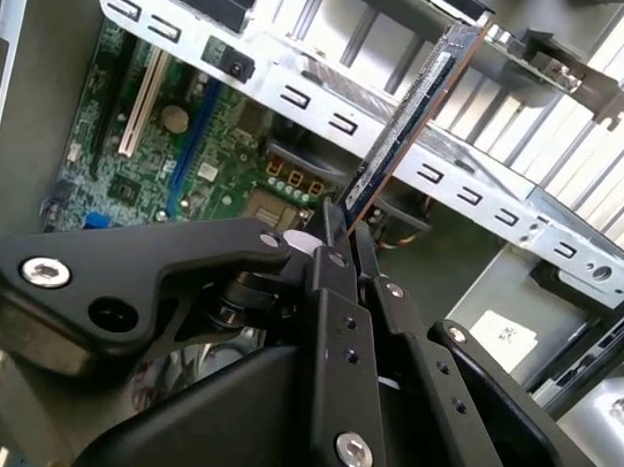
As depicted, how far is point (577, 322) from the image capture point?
25.7 centimetres

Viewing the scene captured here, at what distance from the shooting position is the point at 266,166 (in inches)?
14.13

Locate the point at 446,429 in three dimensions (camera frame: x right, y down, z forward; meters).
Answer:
(0.022, 0.032, 0.073)

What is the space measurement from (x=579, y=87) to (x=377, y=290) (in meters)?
0.225

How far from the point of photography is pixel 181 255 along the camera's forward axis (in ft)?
0.283

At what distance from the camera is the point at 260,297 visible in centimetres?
10.4

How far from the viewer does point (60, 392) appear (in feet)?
0.211

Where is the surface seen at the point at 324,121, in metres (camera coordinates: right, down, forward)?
(0.005, -0.046, 0.187)

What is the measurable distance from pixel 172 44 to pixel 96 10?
167 millimetres

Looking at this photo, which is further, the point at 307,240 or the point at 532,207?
the point at 532,207

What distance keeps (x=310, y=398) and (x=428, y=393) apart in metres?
0.025

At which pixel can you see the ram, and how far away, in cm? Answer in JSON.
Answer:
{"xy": [412, 113], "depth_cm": 13.7}

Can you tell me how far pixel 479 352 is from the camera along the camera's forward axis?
0.362 feet

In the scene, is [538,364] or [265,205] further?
[265,205]

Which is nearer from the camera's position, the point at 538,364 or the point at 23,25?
the point at 23,25

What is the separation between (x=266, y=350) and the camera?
85mm

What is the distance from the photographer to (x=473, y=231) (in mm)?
262

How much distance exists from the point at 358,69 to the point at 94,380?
31.4cm
